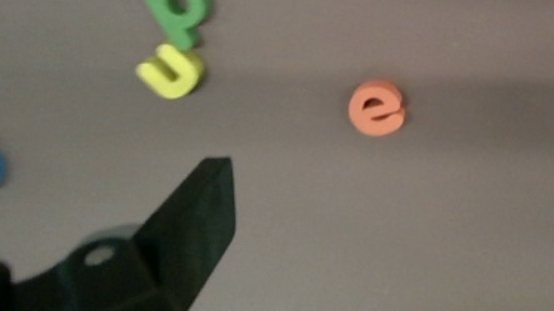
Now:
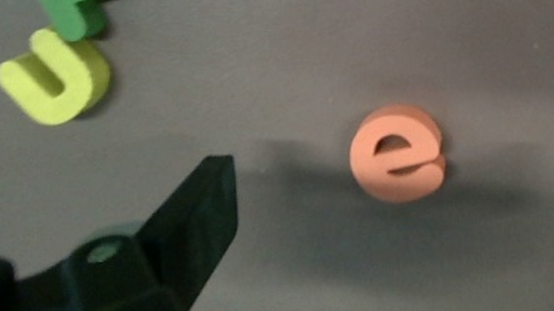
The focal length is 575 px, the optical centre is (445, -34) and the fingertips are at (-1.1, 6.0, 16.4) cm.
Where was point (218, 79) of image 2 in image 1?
[268, 68]
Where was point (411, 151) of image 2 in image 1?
[383, 107]
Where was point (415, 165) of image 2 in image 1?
[386, 114]
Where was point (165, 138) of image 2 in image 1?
[239, 104]
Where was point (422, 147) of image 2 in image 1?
[390, 104]
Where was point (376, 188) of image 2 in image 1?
[365, 128]
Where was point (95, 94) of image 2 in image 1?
[197, 80]
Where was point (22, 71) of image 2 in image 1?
[152, 68]
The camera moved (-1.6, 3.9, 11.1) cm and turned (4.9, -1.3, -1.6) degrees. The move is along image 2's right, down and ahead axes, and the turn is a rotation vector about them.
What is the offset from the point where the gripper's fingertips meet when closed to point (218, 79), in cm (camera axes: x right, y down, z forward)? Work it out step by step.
Match in image 1: (268, 68)
Lens distortion: small
Corrected for the turn = (268, 68) rotated by (-4.9, 1.3, 1.6) degrees = (276, 114)
Disparity in x = 276 - 218 = 58 px
Pixels from centre = 276 - 445 = -169 px
Depth = (focal length * move right - pixels from centre * move ahead) / disparity = (575 * (-1.6) - (-169) * 11.1) / 58 = (-920 - (-1875.9)) / 58 = 955.9 / 58 = 16.5 cm
Right of the camera = (x - centre x) * depth / focal length = (218 - 445) * 16.5 / 575 = -6.5 cm
Down from the camera = (y - centre y) * depth / focal length = (79 - (-34)) * 16.5 / 575 = 3.2 cm
Offset = (right, down, depth) - fingertips = (-6.5, 3.2, 16.5) - (-1.1, 6.0, 16.4) = (-5.4, -2.8, 0.1) cm
Is that point where the fingertips would close? no
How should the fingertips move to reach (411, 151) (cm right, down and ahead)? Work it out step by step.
Match in image 1: (383, 107)
Lens distortion: small
Corrected for the turn = (383, 107) rotated by (-4.9, 1.3, 1.6) degrees = (390, 158)
Disparity in x = 390 - 411 = -21 px
Pixels from centre = 390 - 445 = -55 px
Depth = (focal length * move right - pixels from centre * move ahead) / disparity = (575 * (-1.6) - (-55) * 11.1) / (-21) = (-920 - (-610.5)) / (-21) = -309.5 / (-21) = 14.7 cm
Right of the camera = (x - centre x) * depth / focal length = (411 - 445) * 14.7 / 575 = -0.9 cm
Down from the camera = (y - centre y) * depth / focal length = (151 - (-34)) * 14.7 / 575 = 4.7 cm
Offset = (right, down, depth) - fingertips = (-0.9, 4.7, 14.7) - (-1.1, 6.0, 16.4) = (0.2, -1.3, -1.7) cm
Is that point where the fingertips would close? maybe
